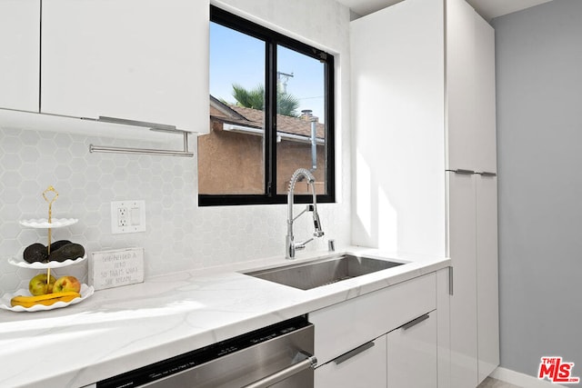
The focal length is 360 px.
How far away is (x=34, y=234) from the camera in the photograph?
1260 millimetres

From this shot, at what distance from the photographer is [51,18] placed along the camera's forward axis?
98 cm

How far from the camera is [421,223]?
85.5 inches

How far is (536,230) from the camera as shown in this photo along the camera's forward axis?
2.51 m

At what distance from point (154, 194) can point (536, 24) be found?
9.09 feet

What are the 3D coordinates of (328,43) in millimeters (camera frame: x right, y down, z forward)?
(249, -998, 2387)

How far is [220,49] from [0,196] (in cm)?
124

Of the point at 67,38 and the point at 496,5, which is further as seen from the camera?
the point at 496,5

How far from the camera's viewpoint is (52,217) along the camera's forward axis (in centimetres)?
129

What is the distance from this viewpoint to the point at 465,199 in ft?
7.33

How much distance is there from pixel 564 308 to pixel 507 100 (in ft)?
4.87

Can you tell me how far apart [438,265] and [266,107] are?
132cm

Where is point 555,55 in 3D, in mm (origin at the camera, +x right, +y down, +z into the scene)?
(1791, -937, 2447)

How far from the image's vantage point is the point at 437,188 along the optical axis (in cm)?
210

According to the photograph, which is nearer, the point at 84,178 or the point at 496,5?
the point at 84,178

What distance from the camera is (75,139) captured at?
1.36 m

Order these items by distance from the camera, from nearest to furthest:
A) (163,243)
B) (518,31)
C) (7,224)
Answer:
1. (7,224)
2. (163,243)
3. (518,31)

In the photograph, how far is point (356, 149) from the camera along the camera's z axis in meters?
2.51

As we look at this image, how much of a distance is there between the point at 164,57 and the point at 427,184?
1608 mm

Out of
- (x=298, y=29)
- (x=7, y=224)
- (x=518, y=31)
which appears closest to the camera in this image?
(x=7, y=224)

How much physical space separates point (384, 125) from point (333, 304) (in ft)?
4.56

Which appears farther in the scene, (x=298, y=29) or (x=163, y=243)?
(x=298, y=29)

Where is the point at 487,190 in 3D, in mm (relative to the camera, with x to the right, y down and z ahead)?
(1373, -25, 2518)
